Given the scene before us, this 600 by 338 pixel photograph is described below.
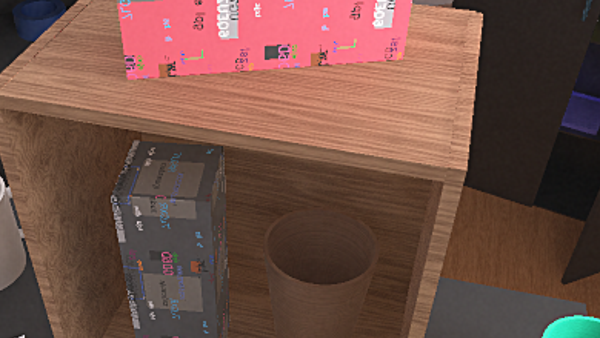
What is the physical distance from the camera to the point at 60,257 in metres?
0.494

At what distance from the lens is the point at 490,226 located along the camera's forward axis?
2133 mm

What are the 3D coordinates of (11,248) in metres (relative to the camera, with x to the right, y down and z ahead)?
(-0.268, 0.073, 0.635)

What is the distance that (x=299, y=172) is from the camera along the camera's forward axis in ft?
1.954

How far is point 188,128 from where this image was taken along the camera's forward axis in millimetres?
372

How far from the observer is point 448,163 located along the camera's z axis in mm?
353

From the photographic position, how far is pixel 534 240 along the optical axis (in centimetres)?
209.4

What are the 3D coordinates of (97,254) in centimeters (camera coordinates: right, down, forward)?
(-16.3, 6.8, 55.6)

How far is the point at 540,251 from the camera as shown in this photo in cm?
205.9

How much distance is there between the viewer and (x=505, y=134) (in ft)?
6.944

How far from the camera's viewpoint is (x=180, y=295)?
1.657 ft
